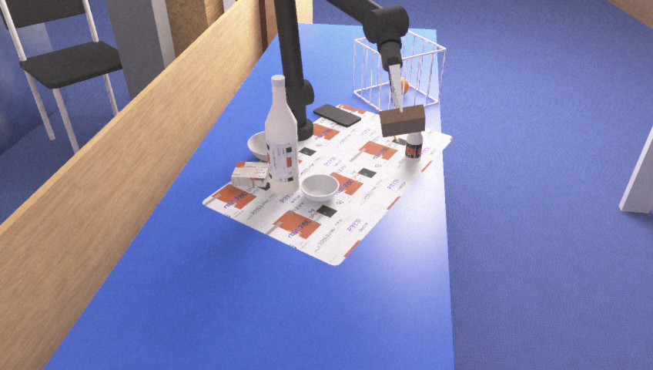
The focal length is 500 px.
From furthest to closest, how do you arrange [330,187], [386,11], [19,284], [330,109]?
[330,109] → [330,187] → [386,11] → [19,284]

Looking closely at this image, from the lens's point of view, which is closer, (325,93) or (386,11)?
(386,11)

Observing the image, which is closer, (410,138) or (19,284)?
(19,284)

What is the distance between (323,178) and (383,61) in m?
0.34

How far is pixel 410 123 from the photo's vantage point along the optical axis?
1045 mm

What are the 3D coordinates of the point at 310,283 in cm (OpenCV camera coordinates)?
(-3.2, 20.1, 102.8)

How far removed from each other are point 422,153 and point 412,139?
0.308 ft

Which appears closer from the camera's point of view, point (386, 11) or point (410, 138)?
point (386, 11)

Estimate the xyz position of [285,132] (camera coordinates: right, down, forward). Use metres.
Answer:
(-0.096, -0.123, 1.167)

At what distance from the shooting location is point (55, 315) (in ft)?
3.56

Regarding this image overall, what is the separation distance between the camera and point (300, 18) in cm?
252.5

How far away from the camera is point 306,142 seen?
1482mm

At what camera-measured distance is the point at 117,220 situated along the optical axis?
1.30m

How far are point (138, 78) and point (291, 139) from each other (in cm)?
142.7

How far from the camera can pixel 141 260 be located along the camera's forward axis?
3.555 ft

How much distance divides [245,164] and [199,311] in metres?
0.47

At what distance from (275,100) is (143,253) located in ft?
1.47

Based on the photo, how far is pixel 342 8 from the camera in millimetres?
1203

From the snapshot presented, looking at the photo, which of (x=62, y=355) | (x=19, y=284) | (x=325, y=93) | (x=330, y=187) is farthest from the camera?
(x=325, y=93)

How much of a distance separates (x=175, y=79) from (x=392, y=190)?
0.78 meters

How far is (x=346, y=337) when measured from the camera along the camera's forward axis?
3.016ft

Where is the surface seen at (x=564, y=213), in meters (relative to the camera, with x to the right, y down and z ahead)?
(1.072, 0.130, 2.260)

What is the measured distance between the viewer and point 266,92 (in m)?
1.76
